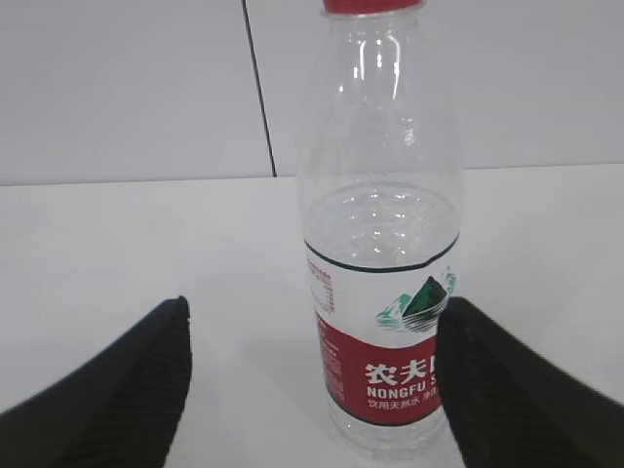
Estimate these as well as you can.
The spot at pixel (134,49) has a depth from the camera of 478 mm.
The estimated depth of the spot at pixel (9,34) from the camera is 488 mm.
Comparing how far the spot at pixel (31,179) and the spot at pixel (331,390) are from the camera, the farther is the spot at pixel (31,179).
Comparing how far the spot at pixel (199,92) and the spot at pixel (565,402) are from the camera, the farther is the spot at pixel (199,92).
The segment joining the spot at pixel (331,390) and the spot at pixel (9,34) has a length of 486 mm.
The spot at pixel (534,375) lies at roughly 78 mm from the camera.
The distance separating the spot at pixel (534,375) and the spot at pixel (134,49) is roughly 493 mm.
